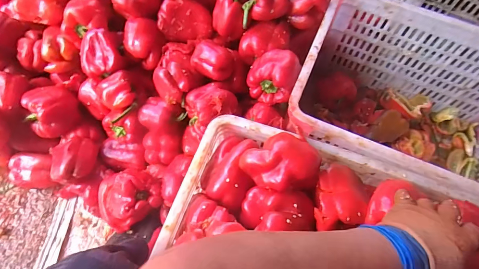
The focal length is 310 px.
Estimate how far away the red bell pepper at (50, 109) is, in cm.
68.2
